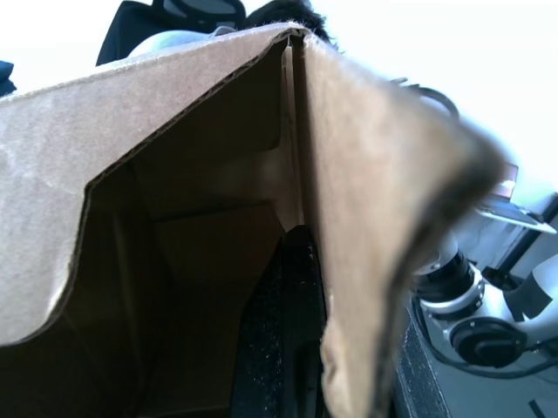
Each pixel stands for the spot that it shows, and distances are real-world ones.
Operator: distance between the spot at pixel (527, 335) and the spot at pixel (381, 144)?
Robot: 36.3 centimetres
Operator: distance between the spot at pixel (274, 280) and the spot at pixel (308, 275)?
Robot: 0.7 centimetres
Operator: distance between the spot at pixel (49, 136) and the spot at pixel (493, 327)?
Robot: 36.3 centimetres
